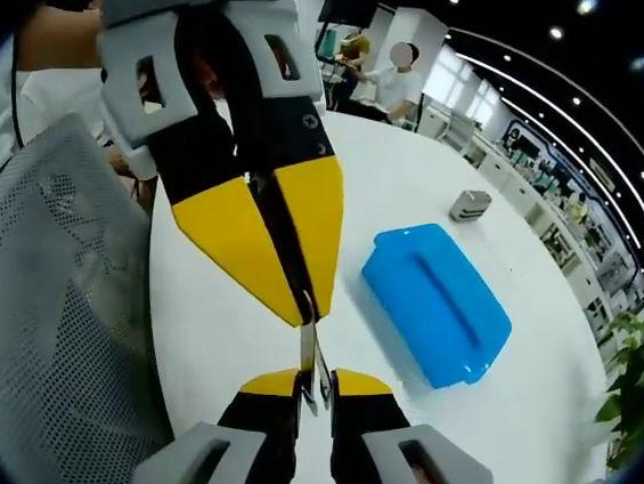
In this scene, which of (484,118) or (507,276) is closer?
(507,276)

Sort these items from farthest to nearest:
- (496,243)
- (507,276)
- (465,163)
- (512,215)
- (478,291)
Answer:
(465,163)
(512,215)
(496,243)
(507,276)
(478,291)

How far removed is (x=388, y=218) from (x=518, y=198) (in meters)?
2.31

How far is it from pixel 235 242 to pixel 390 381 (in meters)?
0.19

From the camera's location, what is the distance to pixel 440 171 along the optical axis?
0.63 meters

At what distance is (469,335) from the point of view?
0.24 meters

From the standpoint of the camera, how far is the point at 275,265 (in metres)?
0.07

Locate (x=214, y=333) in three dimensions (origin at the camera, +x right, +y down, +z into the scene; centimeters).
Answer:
(-8.6, 7.3, 17.0)

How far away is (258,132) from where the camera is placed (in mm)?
66

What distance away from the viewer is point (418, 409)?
16.9 centimetres

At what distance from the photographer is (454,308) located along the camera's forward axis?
260 mm

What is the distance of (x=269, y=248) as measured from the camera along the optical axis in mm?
69

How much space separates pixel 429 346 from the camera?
0.612ft

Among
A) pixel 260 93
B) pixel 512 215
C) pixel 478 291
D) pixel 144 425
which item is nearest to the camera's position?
pixel 260 93

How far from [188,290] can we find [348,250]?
178 millimetres

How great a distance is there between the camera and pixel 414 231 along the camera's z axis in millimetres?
261

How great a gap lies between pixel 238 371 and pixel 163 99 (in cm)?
17.6

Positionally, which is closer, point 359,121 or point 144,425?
point 144,425

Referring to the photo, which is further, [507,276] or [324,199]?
[507,276]

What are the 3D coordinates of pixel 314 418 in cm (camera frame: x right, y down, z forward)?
(-0.5, 13.3, 14.7)

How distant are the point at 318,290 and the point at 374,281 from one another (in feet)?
0.58

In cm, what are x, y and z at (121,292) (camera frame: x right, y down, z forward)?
(-16.6, 4.0, 14.5)

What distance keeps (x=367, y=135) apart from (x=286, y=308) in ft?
2.13
